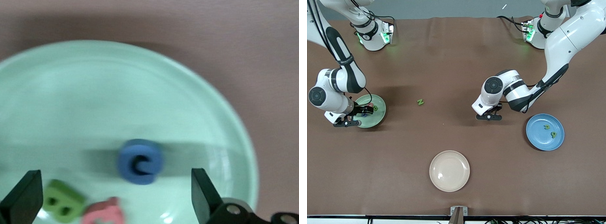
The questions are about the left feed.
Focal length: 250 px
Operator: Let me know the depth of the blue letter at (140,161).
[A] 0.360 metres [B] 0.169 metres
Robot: [B]
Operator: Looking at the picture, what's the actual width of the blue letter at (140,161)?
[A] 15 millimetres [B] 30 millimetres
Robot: [B]
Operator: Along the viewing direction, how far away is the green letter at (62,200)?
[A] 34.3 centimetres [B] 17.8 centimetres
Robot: [B]
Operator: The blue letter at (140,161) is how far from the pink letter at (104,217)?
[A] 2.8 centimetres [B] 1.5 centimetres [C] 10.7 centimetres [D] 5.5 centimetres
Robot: [D]
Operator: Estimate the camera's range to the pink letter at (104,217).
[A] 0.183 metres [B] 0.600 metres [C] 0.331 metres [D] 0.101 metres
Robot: [A]
